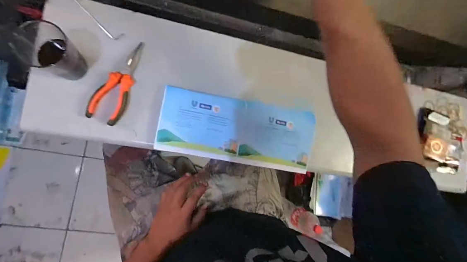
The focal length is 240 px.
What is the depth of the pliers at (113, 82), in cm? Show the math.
Edge pixels: (141, 52), (106, 123)
Physical size across the view ≈ 13.8 cm
Apparent size = √((141 - 106)² + (123 - 52)²) = 79 px
Distance from the camera = focal length × physical size / apparent size = 240 × 13.8 / 79 = 41.9 cm
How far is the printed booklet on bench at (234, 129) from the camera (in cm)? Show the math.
Edge pixels: (159, 116), (313, 143)
Physical size across the view ≈ 30.4 cm
Apparent size = √((313 - 159)² + (143 - 116)²) = 156 px
Distance from the camera = focal length × physical size / apparent size = 240 × 30.4 / 156 = 46.8 cm
